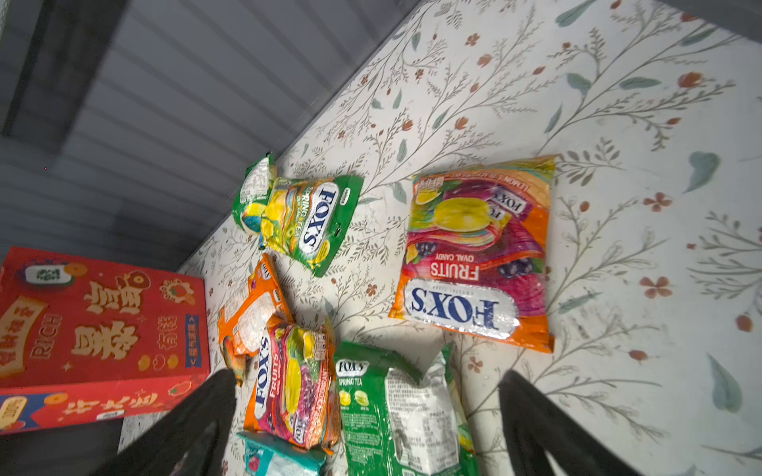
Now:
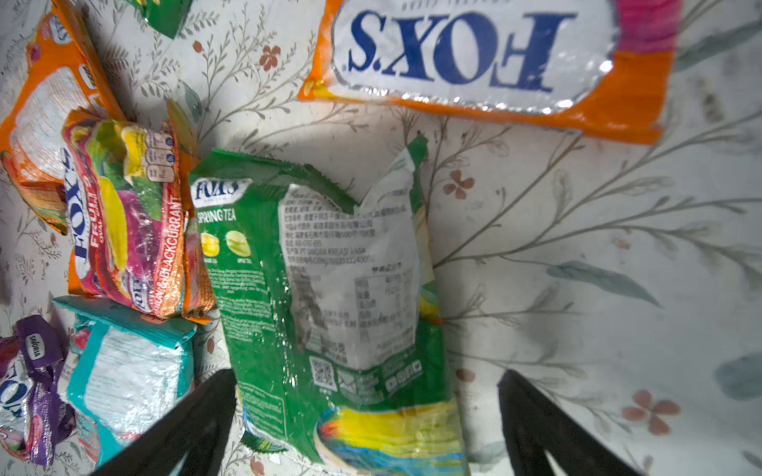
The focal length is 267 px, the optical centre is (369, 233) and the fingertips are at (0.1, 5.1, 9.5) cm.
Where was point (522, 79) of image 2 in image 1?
[485, 323]
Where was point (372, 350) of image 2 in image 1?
[434, 462]
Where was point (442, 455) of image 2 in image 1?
out of view
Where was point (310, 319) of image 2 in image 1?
[401, 443]
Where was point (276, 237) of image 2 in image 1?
[383, 396]
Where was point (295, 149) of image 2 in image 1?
[385, 339]
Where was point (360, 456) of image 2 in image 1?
out of view
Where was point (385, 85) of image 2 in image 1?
[429, 319]
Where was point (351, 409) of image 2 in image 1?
out of view
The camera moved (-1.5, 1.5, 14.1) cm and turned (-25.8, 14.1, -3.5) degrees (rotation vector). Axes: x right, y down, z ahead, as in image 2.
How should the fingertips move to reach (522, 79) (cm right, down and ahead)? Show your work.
Same point in image 1: (485, 323)
Lens distortion: small, but non-square pixels can throw off triangulation
Depth ≈ 8.5 cm
Right of the camera ≈ 4.9 cm
Down from the camera ≈ -4.6 cm
Offset = (right, down, depth) - fingertips = (4.9, -4.6, 8.5) - (0.1, 5.1, 9.5) = (4.8, -9.7, -1.0) cm
Would the fingertips close on that exact spot? no
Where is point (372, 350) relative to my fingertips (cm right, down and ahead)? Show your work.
Same point in image 1: (434, 462)
Lens distortion: small, but non-square pixels can throw off triangulation
Depth ≈ 9.2 cm
Right of the camera ≈ 0.1 cm
Down from the camera ≈ 3.8 cm
Offset = (right, down, depth) - fingertips = (0.1, 3.8, 9.2) - (0.1, 5.1, 9.5) = (0.0, -1.3, -0.3) cm
Would the fingertips close on that exact spot? maybe
